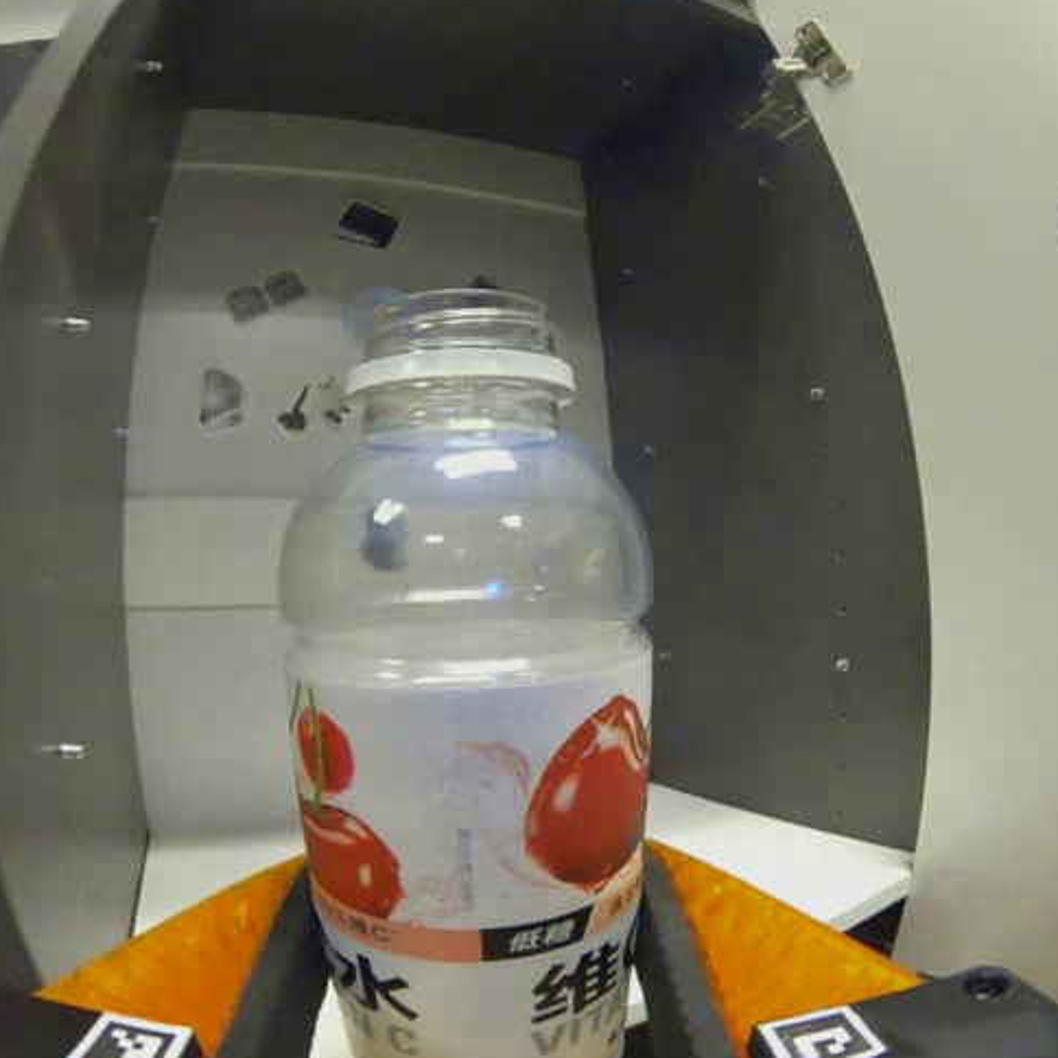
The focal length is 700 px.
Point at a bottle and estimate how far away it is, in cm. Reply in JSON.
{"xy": [464, 538], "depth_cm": 9.8}
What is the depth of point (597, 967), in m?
0.098
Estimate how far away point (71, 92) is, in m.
0.139
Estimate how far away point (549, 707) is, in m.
0.092
